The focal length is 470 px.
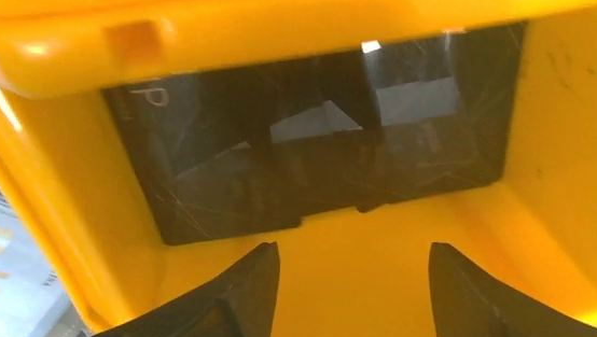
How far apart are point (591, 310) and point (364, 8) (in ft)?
0.412

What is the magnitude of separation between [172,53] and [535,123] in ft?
0.452

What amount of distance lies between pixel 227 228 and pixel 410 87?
0.285 ft

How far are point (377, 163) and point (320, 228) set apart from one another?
35mm

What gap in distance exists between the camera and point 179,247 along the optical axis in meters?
0.187

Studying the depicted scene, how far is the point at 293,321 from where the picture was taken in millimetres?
153

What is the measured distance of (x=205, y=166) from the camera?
16.8cm

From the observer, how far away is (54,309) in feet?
0.609

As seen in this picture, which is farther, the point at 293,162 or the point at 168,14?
the point at 293,162

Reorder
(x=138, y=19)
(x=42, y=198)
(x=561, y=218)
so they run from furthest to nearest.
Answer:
1. (x=561, y=218)
2. (x=42, y=198)
3. (x=138, y=19)

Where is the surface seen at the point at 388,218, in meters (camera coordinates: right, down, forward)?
(0.037, 0.020, 0.188)

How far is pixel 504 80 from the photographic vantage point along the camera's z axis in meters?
0.167

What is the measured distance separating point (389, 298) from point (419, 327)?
15 millimetres

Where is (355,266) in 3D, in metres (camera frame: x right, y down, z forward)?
(0.021, 0.036, 0.169)

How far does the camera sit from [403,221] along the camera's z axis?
185 mm

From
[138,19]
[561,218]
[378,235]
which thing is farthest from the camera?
[378,235]

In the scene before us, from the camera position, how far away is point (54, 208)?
0.400 feet

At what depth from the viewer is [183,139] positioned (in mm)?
162

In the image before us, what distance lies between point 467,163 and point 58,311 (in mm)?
169

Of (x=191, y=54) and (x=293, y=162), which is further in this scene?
(x=293, y=162)

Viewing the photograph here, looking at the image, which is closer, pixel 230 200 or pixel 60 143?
pixel 60 143

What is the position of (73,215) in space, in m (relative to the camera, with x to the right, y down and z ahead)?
(-0.056, 0.012, 0.125)

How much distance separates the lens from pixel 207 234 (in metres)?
0.185
